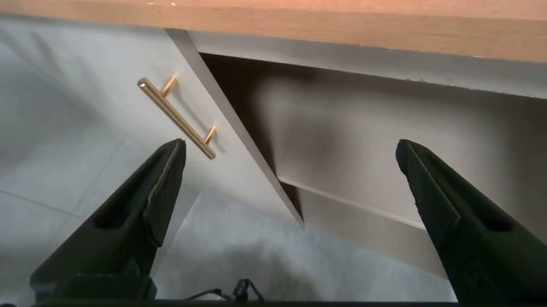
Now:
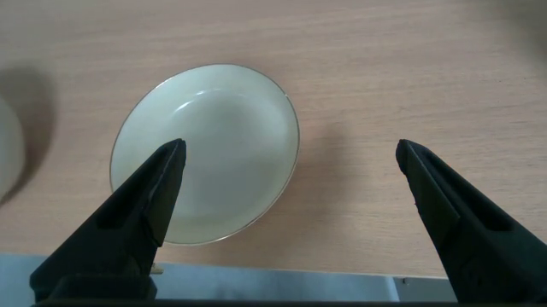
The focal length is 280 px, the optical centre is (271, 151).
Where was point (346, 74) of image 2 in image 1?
out of view
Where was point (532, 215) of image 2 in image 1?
out of view
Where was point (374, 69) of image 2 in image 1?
out of view
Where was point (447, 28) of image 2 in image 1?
out of view
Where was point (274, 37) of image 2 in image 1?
out of view
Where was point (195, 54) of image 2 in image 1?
out of view
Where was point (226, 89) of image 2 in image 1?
out of view
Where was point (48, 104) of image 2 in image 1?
out of view
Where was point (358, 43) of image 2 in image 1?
out of view
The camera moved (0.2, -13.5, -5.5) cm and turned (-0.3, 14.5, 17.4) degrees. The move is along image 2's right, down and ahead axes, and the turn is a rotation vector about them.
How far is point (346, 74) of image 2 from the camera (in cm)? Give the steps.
Match in image 1: out of view, so can't triangulate
Estimated depth ≈ 23.2 cm
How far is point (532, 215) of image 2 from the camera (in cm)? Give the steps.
Match in image 1: out of view, so can't triangulate
Estimated depth ≈ 16.4 cm
